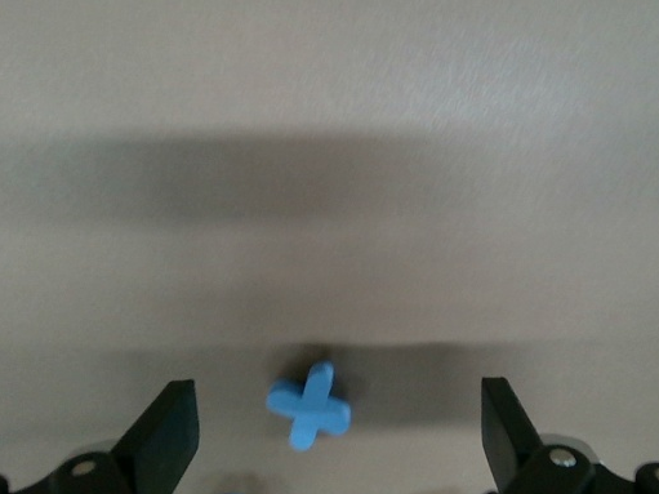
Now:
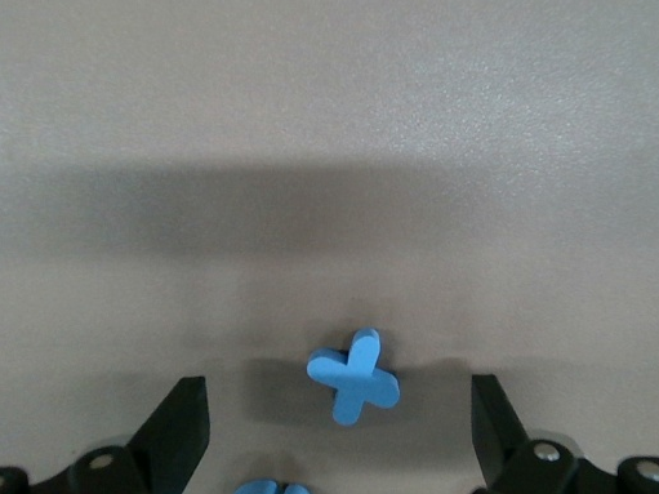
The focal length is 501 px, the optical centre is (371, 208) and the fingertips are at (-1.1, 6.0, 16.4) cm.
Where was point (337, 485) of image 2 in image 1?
out of view
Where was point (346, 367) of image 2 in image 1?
[301, 400]
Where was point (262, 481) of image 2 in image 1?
out of view
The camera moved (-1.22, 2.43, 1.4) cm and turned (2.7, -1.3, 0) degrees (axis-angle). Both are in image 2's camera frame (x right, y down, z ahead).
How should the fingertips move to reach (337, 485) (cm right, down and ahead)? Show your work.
Match in image 1: out of view, so can't triangulate
Estimated depth: about 16.4 cm
Right of the camera = (x - centre x) * depth / focal length = (337 - 371) * 16.4 / 501 = -1.1 cm
Down from the camera = (y - centre y) * depth / focal length = (485 - 208) * 16.4 / 501 = 9.1 cm
From the fingertips = (right, down, depth) - fingertips = (-1.1, 9.1, 16.4) - (-1.1, 6.0, 16.4) = (0.0, 3.1, 0.0) cm
Between the fingers? no
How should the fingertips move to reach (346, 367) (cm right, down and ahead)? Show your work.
Match in image 1: (301, 400)
Lens distortion: small
Corrected for the turn = (301, 400) rotated by (-2.7, 1.3, 0) degrees = (311, 427)
Disparity in y = 427 - 367 = 60 px
Pixels from centre = 427 - 208 = 219 px
Depth = (focal length * move down - pixels from centre * move ahead) / disparity = (501 * 2.43 - 219 * 1.4) / 60 = (1217.43 - 306.6) / 60 = 910.83 / 60 = 15.2 cm
Right of the camera = (x - centre x) * depth / focal length = (346 - 371) * 15.2 / 501 = -0.8 cm
Down from the camera = (y - centre y) * depth / focal length = (367 - 208) * 15.2 / 501 = 4.8 cm
From the fingertips = (right, down, depth) - fingertips = (-0.8, 4.8, 15.2) - (-1.1, 6.0, 16.4) = (0.3, -1.2, -1.2) cm
Between the fingers? maybe
